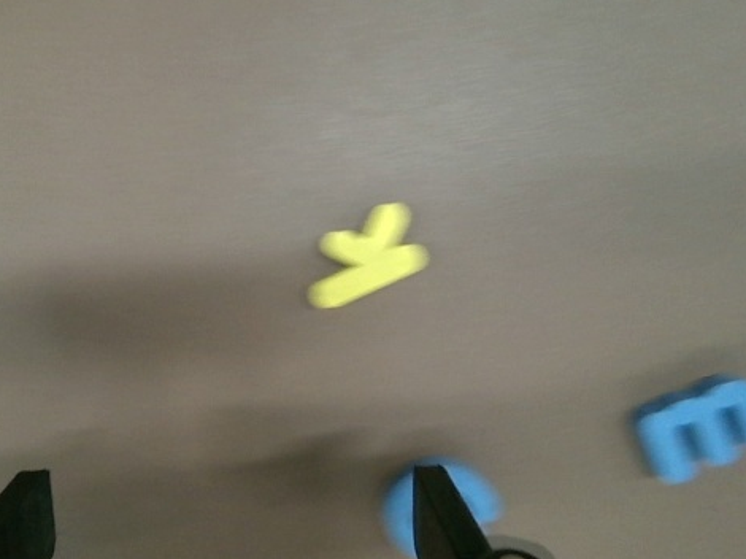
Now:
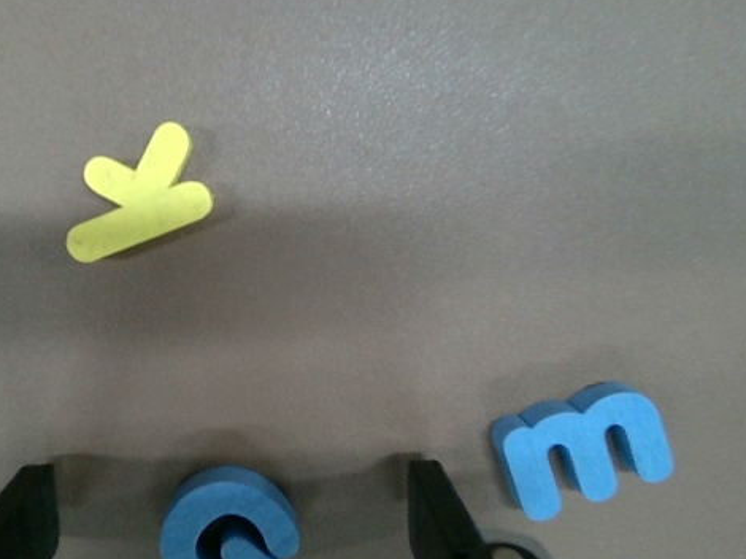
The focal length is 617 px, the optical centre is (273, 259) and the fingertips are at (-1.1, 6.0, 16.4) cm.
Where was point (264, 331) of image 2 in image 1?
[459, 350]
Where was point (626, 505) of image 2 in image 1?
[744, 468]
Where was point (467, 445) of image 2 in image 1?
[612, 429]
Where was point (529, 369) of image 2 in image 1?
[656, 367]
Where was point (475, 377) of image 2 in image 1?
[615, 375]
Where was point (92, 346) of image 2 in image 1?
[326, 370]
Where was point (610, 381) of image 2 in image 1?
[723, 373]
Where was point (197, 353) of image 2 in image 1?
[408, 370]
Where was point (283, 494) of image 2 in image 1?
[478, 472]
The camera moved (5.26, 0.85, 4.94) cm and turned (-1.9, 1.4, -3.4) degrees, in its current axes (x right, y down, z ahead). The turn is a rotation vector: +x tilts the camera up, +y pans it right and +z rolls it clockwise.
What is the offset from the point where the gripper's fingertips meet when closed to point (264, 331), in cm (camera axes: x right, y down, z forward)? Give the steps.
Match in image 1: (459, 350)
Lens distortion: small
With the camera's turn undone = (459, 350) rotated by (1.9, -1.4, 3.4) degrees = (437, 339)
Shift in x = 437 − 264 = 173 px
Pixels from centre = 437 − 273 = 164 px
Depth = (focal length × move right − pixels from centre × move ahead) ÷ shift = (617 × 5.26 − 164 × 4.94) ÷ 173 = (3245.42 − 810.16) ÷ 173 = 2435.26 ÷ 173 = 14.1 cm
Right of the camera = (x − centre x) × depth ÷ focal length = (264 − 273) × 14.1 ÷ 617 = -0.2 cm
Down from the camera = (y − centre y) × depth ÷ focal length = (331 − 259) × 14.1 ÷ 617 = 1.6 cm
From the fingertips = (right, down, depth) − fingertips = (-0.2, 1.6, 14.1) − (-1.1, 6.0, 16.4) = (0.9, -4.4, -2.3) cm
Would the fingertips close on that exact spot? no
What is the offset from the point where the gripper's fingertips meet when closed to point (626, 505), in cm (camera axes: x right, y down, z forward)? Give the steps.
Match in image 1: (744, 468)
Lens distortion: small
With the camera's turn undone = (744, 468) rotated by (1.9, -1.4, 3.4) degrees = (703, 468)
Shift in x = 703 − 626 = 77 px
Pixels from centre = 703 − 273 = 430 px
Depth = (focal length × move right − pixels from centre × move ahead) ÷ shift = (617 × 5.26 − 430 × 4.94) ÷ 77 = (3245.42 − 2124.2) ÷ 77 = 1121.22 ÷ 77 = 14.6 cm
Right of the camera = (x − centre x) × depth ÷ focal length = (626 − 273) × 14.6 ÷ 617 = 8.4 cm
Down from the camera = (y − centre y) × depth ÷ focal length = (505 − 259) × 14.6 ÷ 617 = 5.8 cm
From the fingertips = (right, down, depth) − fingertips = (8.4, 5.8, 14.6) − (-1.1, 6.0, 16.4) = (9.5, -0.2, -1.8) cm
Would the fingertips close on that exact spot? no
